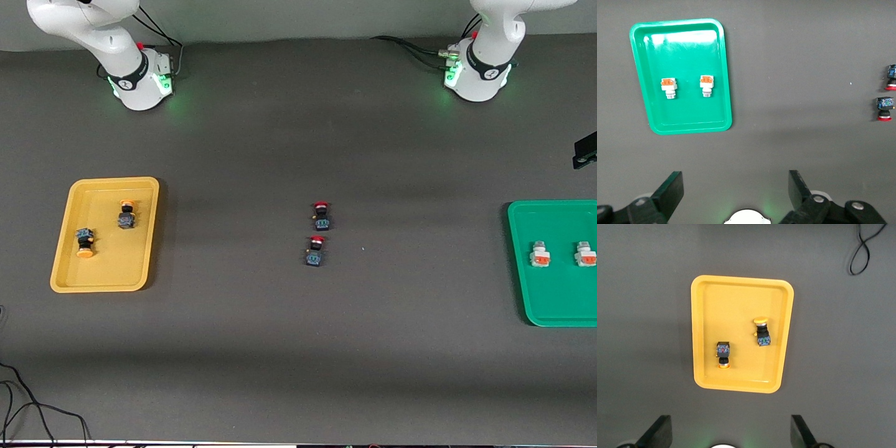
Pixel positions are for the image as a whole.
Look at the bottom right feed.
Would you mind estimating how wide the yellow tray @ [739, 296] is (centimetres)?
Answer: 26.7
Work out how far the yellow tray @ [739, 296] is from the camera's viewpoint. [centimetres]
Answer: 55.1
